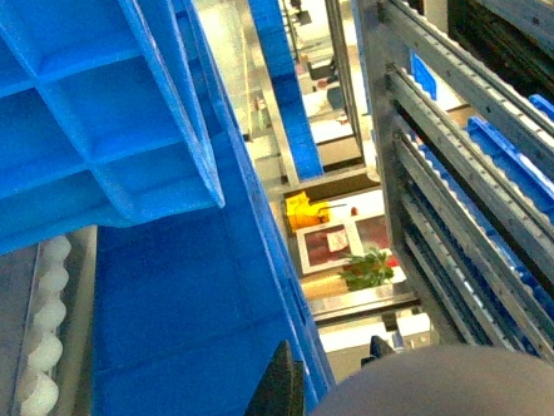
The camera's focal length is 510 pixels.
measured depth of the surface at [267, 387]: 9.1 cm.
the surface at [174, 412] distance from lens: 32.7 cm.
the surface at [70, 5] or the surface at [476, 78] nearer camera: The surface at [70, 5].
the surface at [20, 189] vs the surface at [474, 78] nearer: The surface at [20, 189].
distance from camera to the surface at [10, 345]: 25.1 cm.
